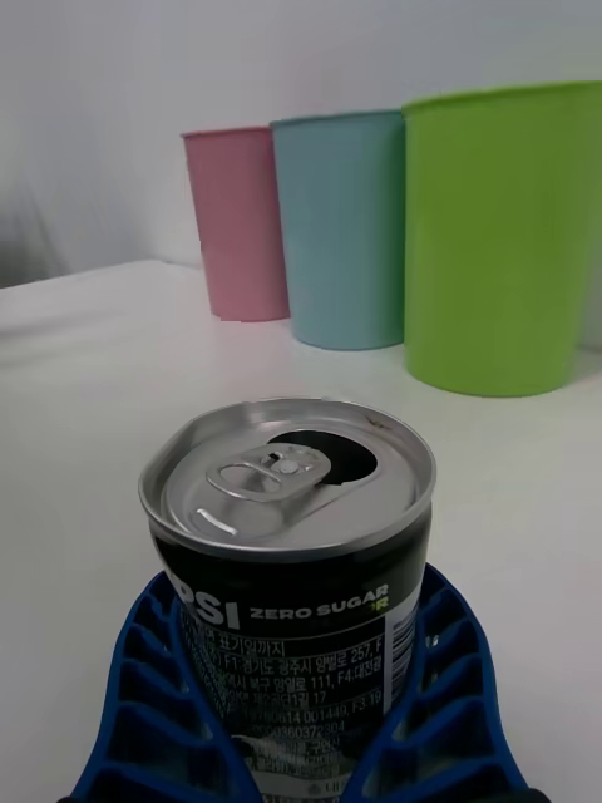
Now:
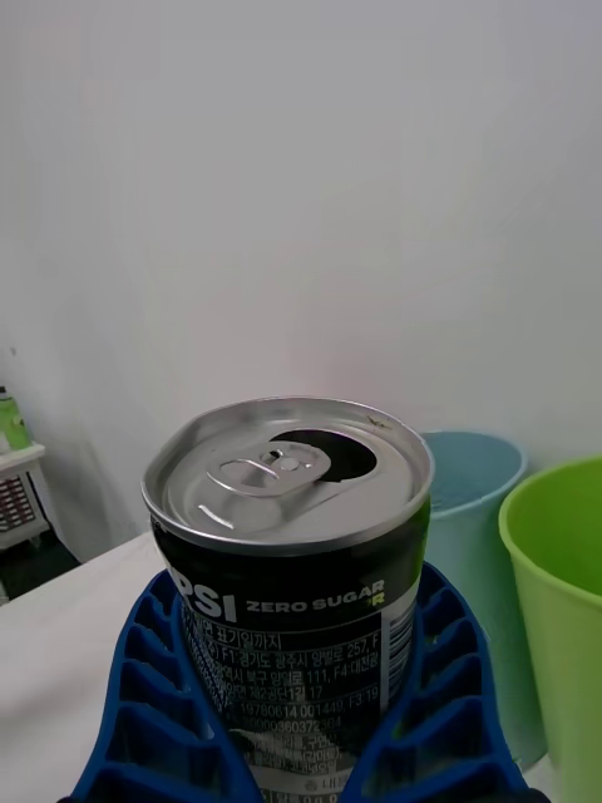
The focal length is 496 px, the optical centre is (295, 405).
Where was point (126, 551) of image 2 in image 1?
[80, 275]
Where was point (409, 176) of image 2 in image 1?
out of view
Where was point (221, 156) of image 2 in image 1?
out of view
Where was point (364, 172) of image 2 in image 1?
out of view
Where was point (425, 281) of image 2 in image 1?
out of view
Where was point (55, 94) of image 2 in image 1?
out of view
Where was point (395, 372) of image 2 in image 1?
[350, 70]
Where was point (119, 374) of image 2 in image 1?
[81, 116]
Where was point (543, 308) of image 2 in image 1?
out of view
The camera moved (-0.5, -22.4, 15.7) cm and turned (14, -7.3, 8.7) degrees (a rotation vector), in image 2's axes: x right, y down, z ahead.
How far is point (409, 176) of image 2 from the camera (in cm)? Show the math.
In image 1: out of view, so can't triangulate
Estimated depth ≈ 40.3 cm
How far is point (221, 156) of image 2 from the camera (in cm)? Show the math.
In image 1: out of view, so can't triangulate
Estimated depth ≈ 58.0 cm
